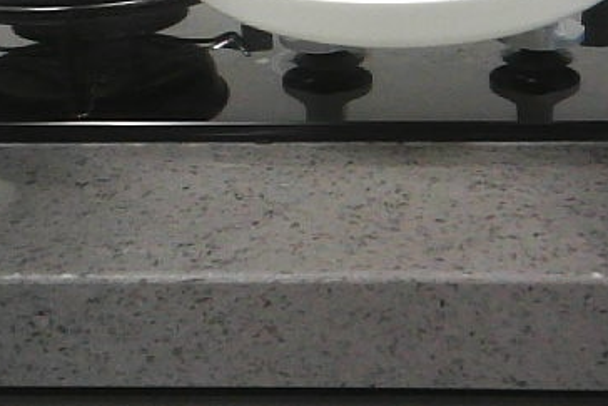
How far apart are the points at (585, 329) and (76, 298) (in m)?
0.146
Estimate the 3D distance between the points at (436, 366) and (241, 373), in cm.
5.8
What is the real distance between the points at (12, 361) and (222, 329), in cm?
6.5
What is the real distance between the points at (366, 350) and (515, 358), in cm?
4.4
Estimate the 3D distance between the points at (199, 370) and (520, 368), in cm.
9.5
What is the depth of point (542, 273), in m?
0.232
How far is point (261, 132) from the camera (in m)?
0.312
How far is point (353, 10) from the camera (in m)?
0.229
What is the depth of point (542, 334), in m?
0.237
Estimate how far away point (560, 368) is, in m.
0.242
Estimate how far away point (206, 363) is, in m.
0.243
